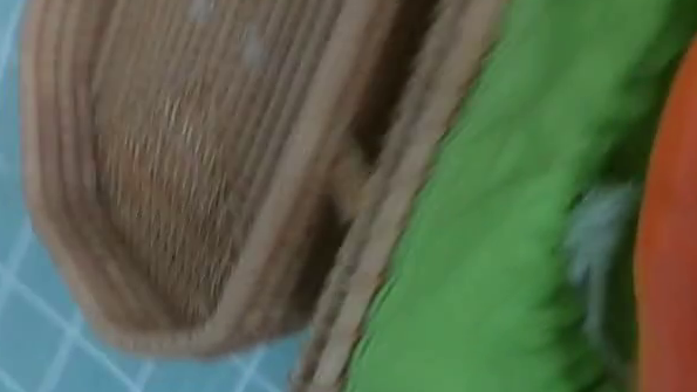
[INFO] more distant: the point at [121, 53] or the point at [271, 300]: The point at [121, 53].
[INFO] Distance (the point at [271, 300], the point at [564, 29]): 0.098 m.
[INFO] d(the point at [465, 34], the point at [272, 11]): 0.119 m.
